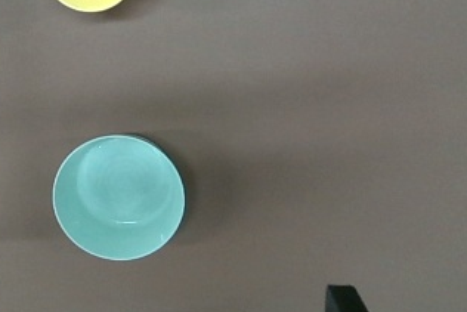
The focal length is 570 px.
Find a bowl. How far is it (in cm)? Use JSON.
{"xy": [117, 188], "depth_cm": 57.1}
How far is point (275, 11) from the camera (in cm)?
53.0
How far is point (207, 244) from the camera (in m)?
0.581
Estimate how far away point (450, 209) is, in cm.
56.8
